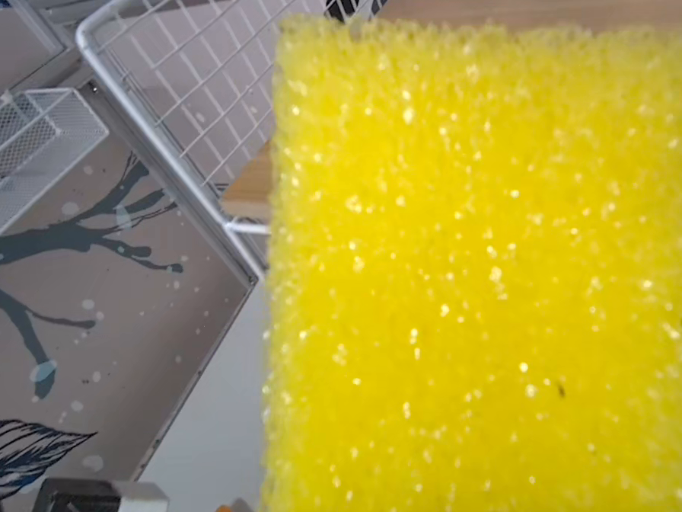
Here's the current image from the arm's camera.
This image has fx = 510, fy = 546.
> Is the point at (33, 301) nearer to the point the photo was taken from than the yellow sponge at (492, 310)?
No.
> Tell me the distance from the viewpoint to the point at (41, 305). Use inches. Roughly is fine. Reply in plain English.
In this image, the depth of the point at (41, 305) is roughly 29 inches.
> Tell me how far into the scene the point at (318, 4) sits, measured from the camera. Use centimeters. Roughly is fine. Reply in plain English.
In camera coordinates, the point at (318, 4) has a depth of 58 centimeters.
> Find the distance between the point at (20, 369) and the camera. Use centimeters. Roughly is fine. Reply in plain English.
The camera sees the point at (20, 369) at a depth of 71 centimeters.
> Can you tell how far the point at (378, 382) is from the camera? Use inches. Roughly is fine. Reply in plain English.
The point at (378, 382) appears at a camera distance of 3 inches.
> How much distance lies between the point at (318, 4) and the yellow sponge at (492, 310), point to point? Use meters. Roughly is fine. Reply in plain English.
Between the point at (318, 4) and the yellow sponge at (492, 310), the distance is 0.57 meters.
